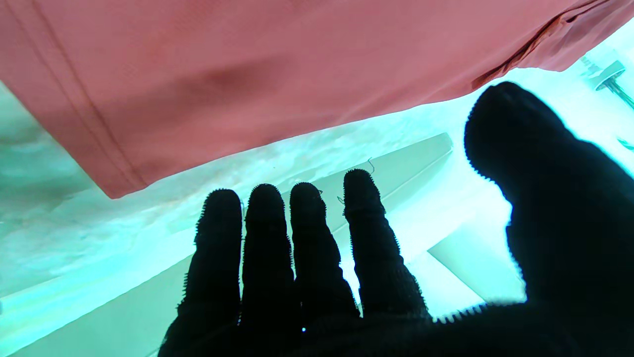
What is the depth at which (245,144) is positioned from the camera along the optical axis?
20.4 cm

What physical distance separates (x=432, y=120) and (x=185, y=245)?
1.110 feet

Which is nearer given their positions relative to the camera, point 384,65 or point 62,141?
point 62,141

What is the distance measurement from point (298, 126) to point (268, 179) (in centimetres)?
8.1

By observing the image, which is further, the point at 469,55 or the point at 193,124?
the point at 469,55

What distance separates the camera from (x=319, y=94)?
195mm

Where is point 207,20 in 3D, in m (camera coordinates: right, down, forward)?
(-0.047, -0.067, 0.114)

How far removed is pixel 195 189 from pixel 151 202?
0.033 metres

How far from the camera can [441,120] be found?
0.384m

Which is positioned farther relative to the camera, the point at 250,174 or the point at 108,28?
the point at 250,174

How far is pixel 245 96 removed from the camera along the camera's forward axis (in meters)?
0.162

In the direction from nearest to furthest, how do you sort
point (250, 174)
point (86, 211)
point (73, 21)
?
1. point (73, 21)
2. point (86, 211)
3. point (250, 174)

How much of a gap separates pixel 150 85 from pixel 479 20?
234 mm

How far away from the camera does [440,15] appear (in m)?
0.181

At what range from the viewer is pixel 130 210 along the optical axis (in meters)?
0.203

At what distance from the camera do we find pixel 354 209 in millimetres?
115

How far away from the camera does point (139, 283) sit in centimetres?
24.9

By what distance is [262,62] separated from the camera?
147 mm

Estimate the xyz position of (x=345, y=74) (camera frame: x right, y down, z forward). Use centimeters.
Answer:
(1.9, -7.3, 18.9)

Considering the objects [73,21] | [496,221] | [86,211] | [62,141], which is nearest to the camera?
[73,21]

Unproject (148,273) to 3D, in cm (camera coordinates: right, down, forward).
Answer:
(-16.2, 9.0, 25.5)

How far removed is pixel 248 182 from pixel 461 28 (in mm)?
220

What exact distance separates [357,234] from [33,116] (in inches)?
5.72
